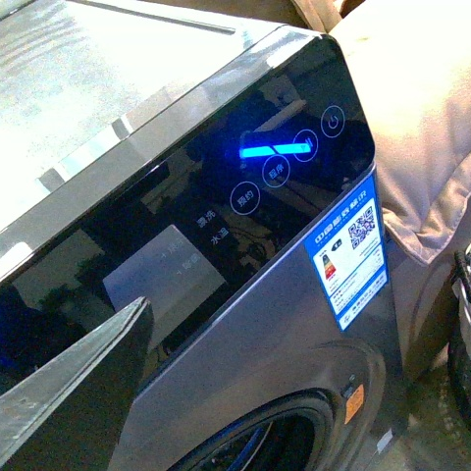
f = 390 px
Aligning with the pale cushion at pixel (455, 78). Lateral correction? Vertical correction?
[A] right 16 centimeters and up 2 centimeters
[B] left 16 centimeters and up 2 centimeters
[A]
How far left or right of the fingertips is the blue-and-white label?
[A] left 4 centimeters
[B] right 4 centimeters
[B]
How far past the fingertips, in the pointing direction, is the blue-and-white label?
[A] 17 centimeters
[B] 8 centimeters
[A]
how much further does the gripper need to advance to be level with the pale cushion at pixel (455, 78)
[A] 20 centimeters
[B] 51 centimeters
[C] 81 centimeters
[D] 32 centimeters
[D]
